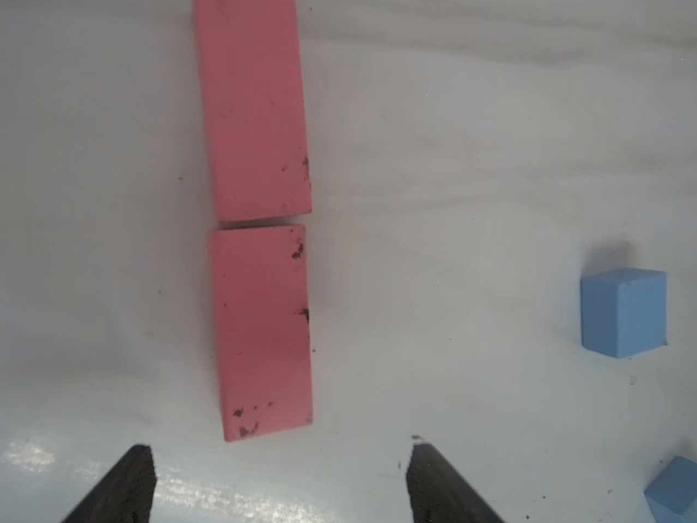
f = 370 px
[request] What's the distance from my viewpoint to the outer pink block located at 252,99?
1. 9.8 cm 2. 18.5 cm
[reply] 1.
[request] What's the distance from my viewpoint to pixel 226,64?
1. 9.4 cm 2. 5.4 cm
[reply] 1.
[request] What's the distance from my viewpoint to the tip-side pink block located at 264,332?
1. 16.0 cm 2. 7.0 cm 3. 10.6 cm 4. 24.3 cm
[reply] 3.
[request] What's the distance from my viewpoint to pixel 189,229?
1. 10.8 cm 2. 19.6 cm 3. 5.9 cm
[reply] 1.
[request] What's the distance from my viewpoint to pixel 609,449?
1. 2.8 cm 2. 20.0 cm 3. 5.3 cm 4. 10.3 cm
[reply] 2.
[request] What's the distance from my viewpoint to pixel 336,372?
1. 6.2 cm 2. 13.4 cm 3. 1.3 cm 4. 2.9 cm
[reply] 2.
